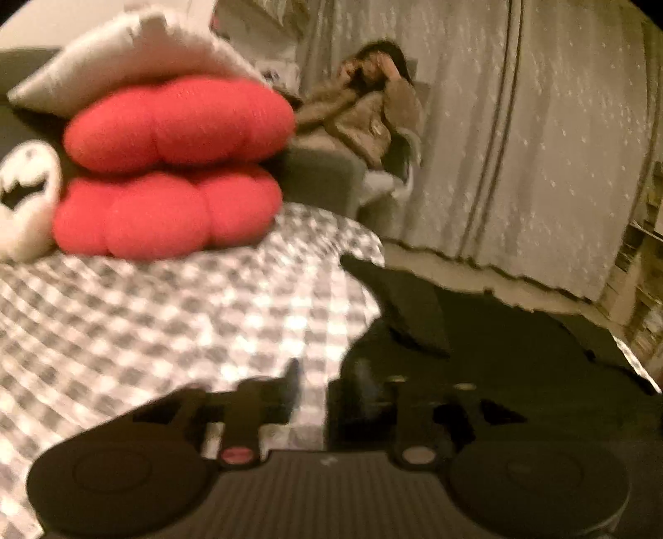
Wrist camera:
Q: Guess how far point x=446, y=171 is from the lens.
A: It's roughly 60.5in from the lens.
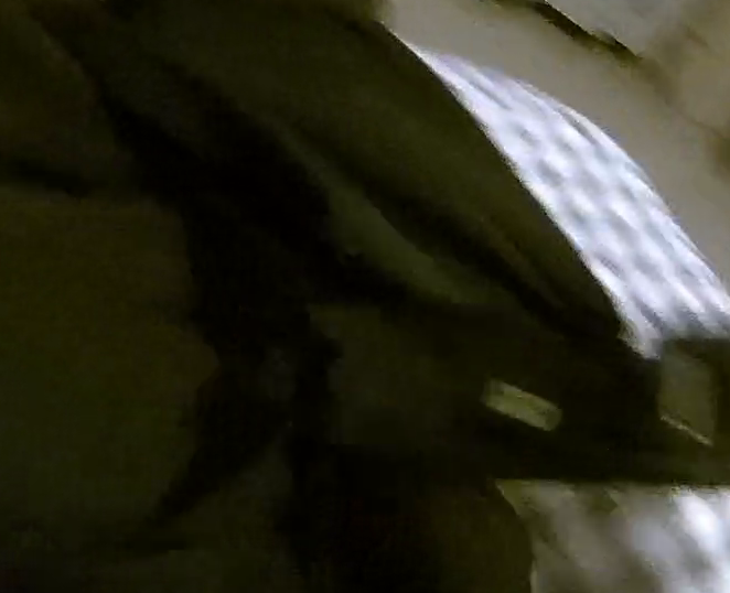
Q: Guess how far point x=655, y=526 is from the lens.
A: It's roughly 9.9in from the lens.
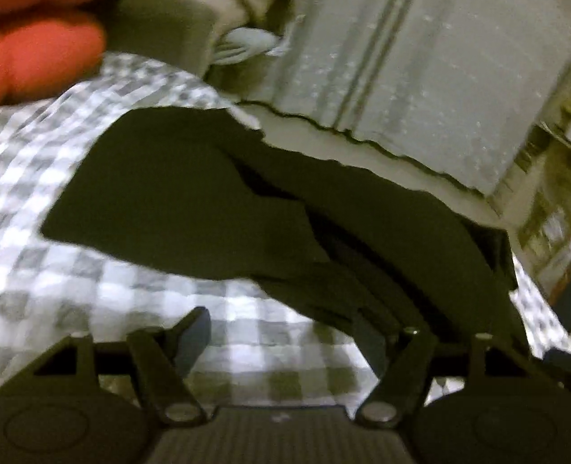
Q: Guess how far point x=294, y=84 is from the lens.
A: It's roughly 63.3in from the lens.
